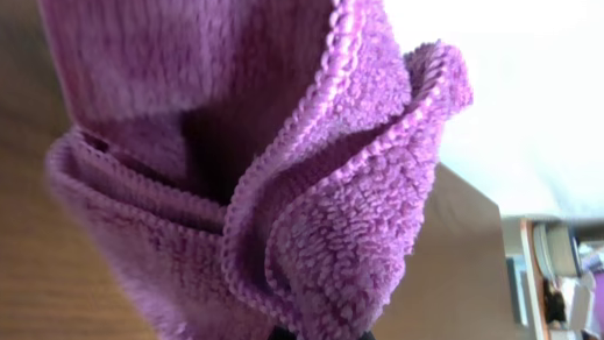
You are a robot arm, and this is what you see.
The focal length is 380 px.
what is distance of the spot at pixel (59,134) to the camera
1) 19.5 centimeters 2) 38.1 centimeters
1
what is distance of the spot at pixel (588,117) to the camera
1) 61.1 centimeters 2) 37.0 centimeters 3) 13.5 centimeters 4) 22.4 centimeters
1
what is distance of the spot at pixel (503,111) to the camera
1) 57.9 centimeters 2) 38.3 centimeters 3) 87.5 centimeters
1
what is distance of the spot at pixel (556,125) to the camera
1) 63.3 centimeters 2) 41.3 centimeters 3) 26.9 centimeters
1
